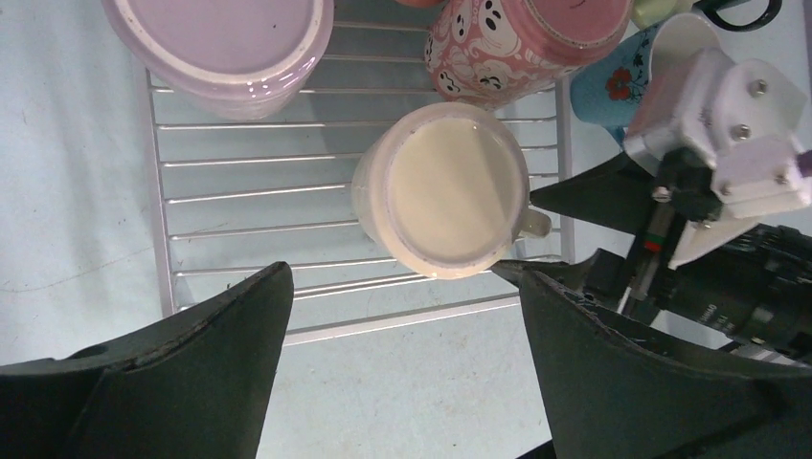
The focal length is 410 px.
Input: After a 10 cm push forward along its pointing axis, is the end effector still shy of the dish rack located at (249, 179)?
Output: yes
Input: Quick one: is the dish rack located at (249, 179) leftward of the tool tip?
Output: yes
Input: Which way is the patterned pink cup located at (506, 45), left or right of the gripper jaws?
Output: right
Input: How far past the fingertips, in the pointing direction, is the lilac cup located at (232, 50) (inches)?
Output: 4.2 in
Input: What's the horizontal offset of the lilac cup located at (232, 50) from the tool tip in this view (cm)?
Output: left: 8.1 cm
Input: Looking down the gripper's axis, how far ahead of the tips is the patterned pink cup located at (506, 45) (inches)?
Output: 5.6 in
